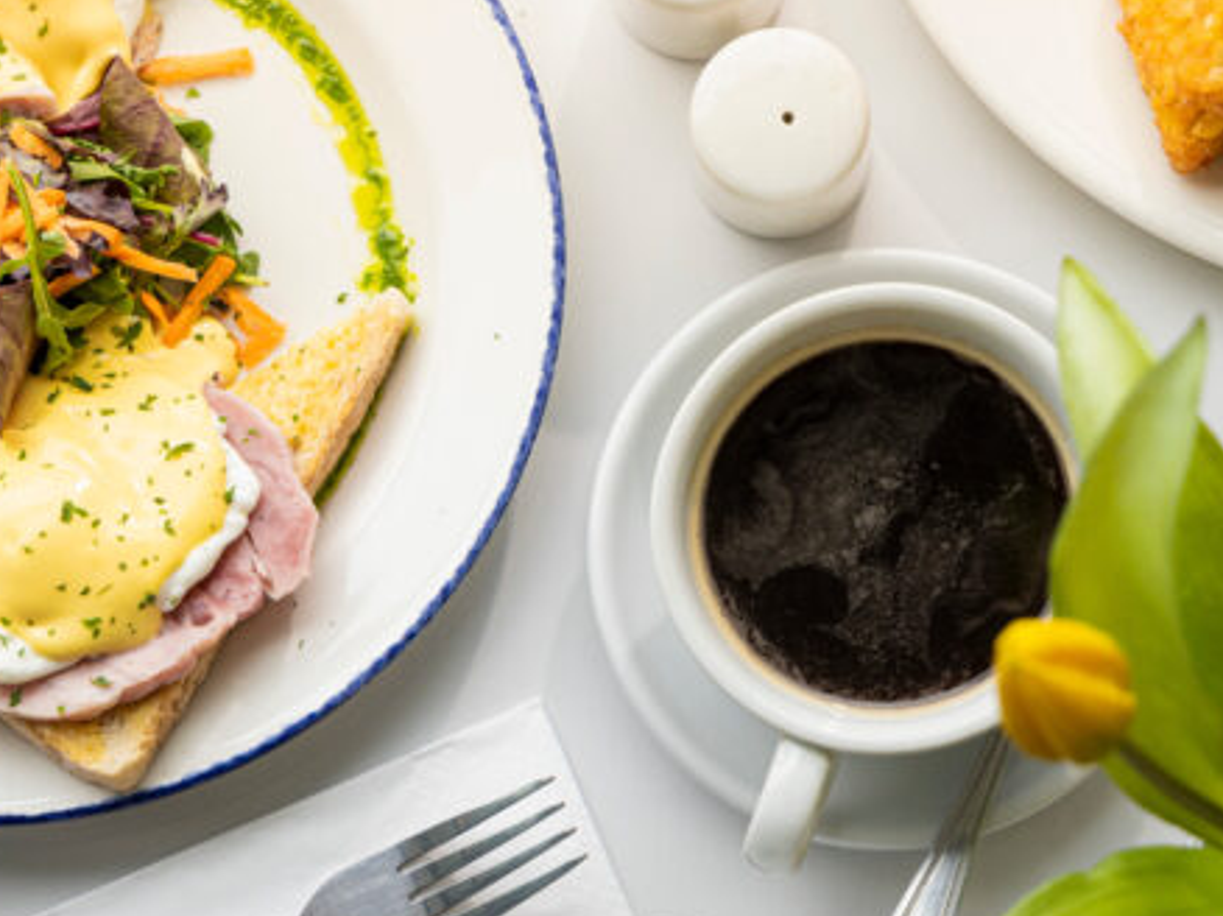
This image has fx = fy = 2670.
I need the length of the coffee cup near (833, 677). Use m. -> 0.13 m
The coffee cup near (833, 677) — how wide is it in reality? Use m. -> 0.09 m
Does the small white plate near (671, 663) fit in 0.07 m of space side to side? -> No
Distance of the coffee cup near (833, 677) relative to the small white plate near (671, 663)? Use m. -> 0.05 m
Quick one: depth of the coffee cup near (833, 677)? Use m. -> 0.60 m
